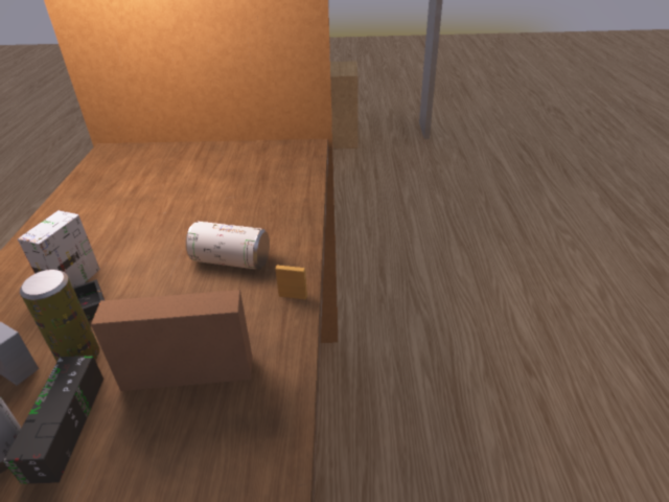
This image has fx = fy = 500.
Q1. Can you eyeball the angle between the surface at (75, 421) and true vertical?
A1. 0°

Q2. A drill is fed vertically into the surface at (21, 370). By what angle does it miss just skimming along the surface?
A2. 0°

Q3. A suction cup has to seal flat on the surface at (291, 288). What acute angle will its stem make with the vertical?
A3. 90°

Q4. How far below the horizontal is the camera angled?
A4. 37°

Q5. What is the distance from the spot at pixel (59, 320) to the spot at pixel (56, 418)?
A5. 11.8 cm

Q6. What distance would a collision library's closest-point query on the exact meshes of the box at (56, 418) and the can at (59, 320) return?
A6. 1.2 cm

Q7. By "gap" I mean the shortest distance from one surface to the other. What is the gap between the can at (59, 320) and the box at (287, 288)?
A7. 25.6 cm

